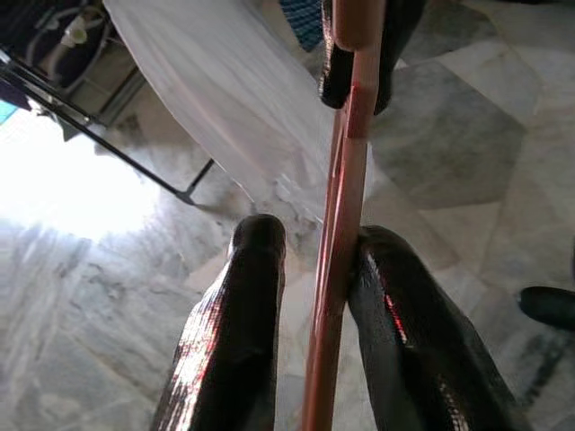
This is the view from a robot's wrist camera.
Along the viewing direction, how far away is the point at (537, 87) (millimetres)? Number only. 875
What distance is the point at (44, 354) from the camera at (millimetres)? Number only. 1182
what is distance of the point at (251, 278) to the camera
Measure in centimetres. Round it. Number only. 7
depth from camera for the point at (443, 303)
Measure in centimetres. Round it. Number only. 6
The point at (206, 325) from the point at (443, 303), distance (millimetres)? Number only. 42
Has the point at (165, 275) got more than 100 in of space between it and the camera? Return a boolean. False
